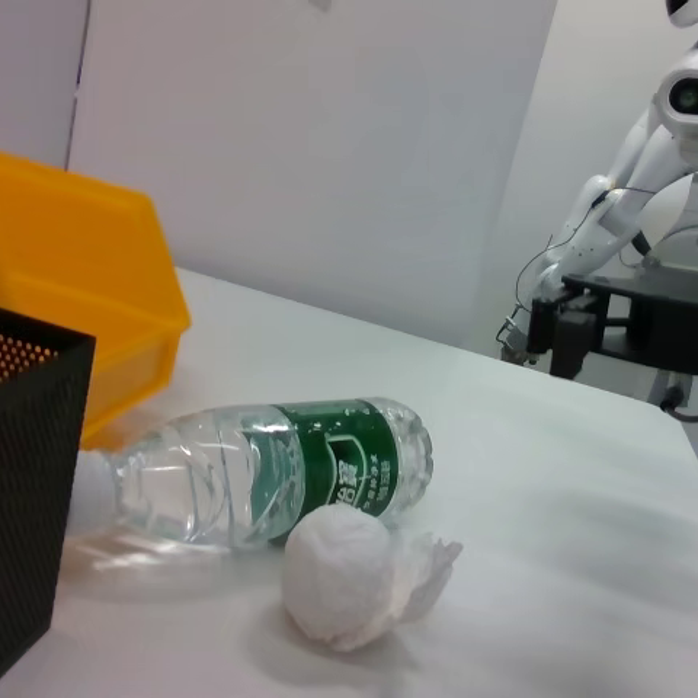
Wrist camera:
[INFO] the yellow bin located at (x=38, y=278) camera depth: 19.3 inches
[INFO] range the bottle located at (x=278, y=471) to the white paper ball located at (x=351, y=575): 2.7 inches
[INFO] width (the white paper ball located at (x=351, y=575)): 2.5 inches
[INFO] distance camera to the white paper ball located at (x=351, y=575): 12.9 inches
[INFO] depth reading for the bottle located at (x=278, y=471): 14.9 inches
